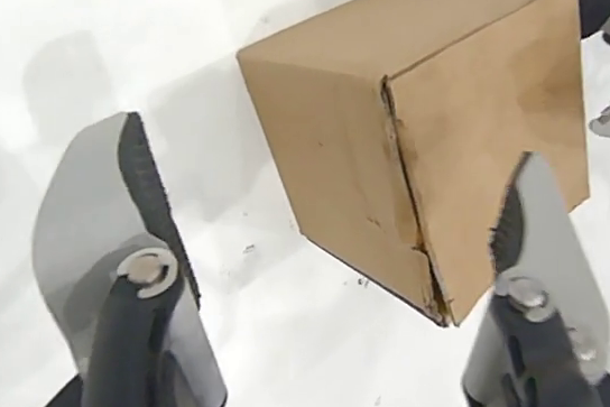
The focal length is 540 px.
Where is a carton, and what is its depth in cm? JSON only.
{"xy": [417, 118], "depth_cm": 13.8}
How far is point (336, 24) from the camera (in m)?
0.185
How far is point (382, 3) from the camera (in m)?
0.194
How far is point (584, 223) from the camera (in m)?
0.364
